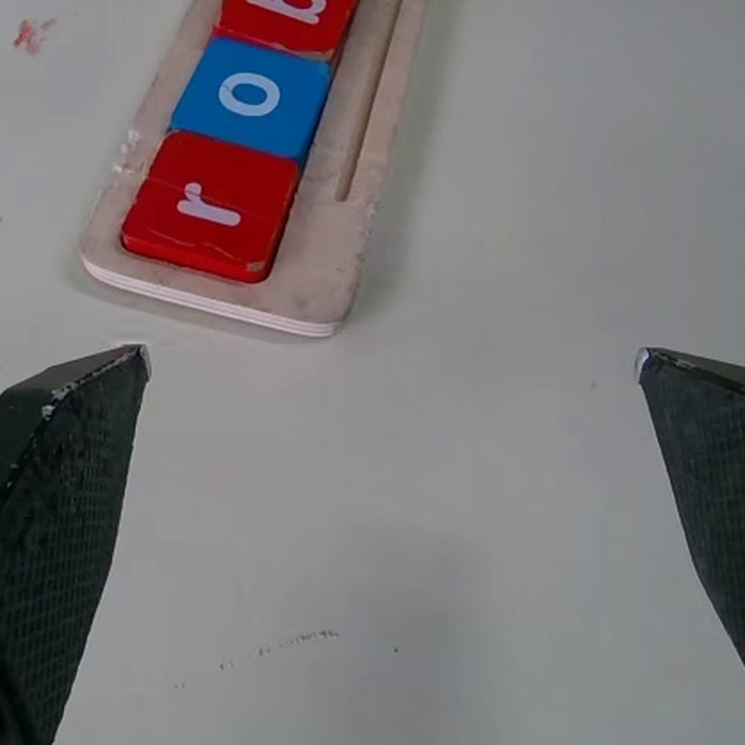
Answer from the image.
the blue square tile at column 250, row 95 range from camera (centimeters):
16.4
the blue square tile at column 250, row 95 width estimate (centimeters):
3.1
